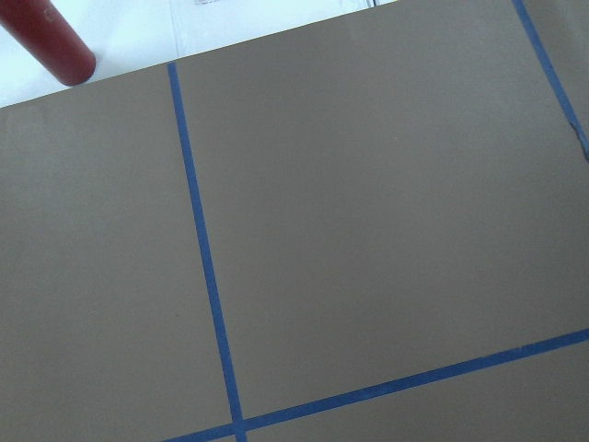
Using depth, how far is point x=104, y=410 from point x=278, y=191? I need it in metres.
Straight line: 0.274m.
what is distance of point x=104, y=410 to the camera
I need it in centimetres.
It's 41.1cm away.
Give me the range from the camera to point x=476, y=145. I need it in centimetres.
Roughly 45.0cm.
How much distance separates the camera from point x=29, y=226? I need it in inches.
That's 18.4in.
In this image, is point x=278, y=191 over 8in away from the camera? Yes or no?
yes
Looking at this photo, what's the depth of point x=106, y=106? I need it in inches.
Estimated at 19.6in.
